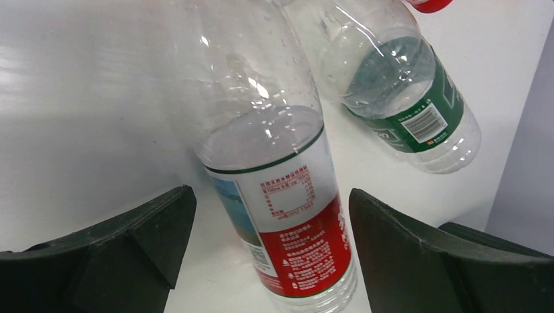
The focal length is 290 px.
Depth of point x=166, y=190 from the viewer in cm? Roughly is fine. Leave out the unit.
16
Tell me the distance from the camera to point x=134, y=274. [cm] Roughly is fine. Leave out the unit.
9
Give the depth of point x=140, y=160 relative to the camera. [cm] Roughly is fine. Leave out the unit.
15
Point x=373, y=207 is how far from the camera in cm? Roughly is fine. Leave out the unit.
11
